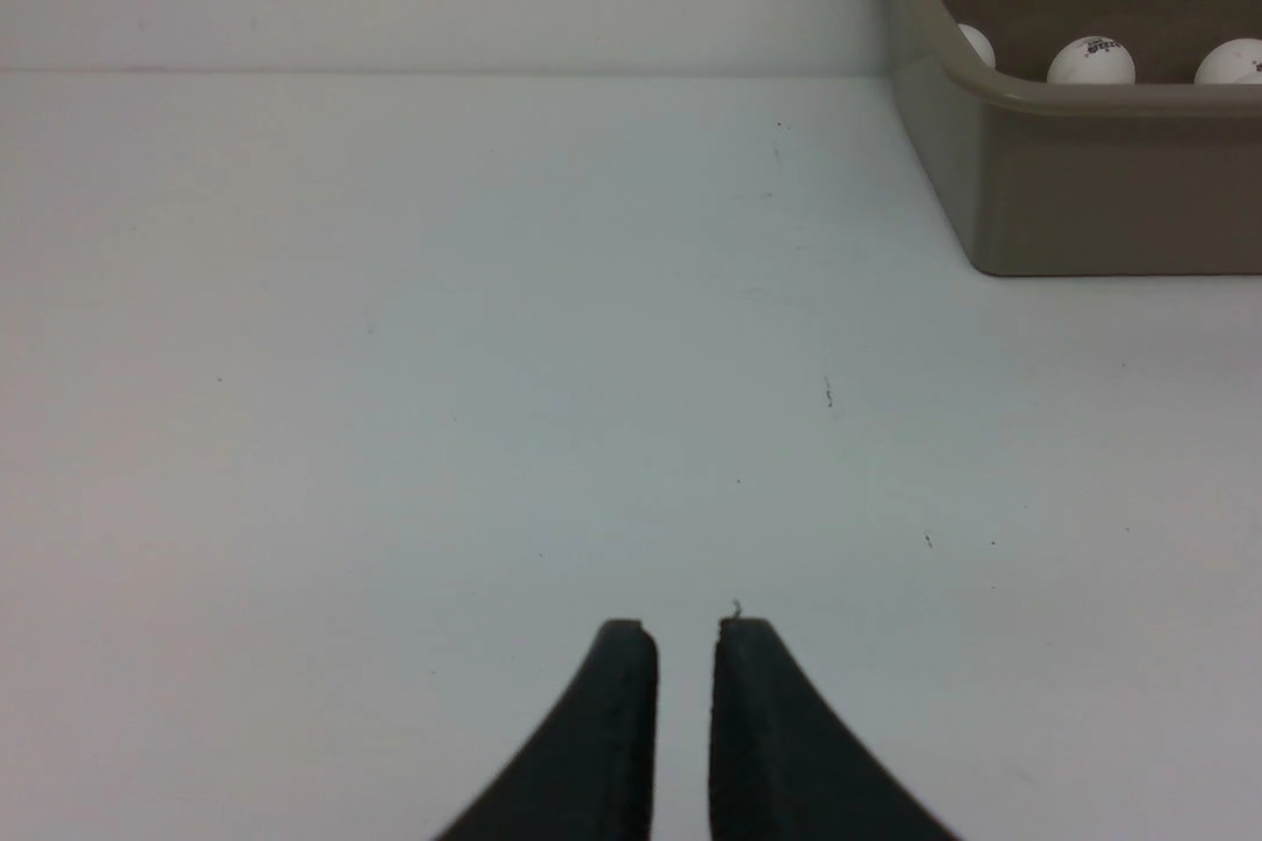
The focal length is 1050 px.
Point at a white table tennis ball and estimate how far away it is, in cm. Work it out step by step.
Pixel: (1095, 62)
Opposite edges: (1053, 60), (1132, 60)
Apparent size = 1132 - 1053 = 79 px
Actual size ≈ 3.5 cm
Distance from the camera = focal length × actual size / apparent size = 1050 × 3.5 / 79 = 46.5 cm
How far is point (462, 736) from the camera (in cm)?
26.5
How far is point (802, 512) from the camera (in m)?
0.326
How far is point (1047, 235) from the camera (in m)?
0.398
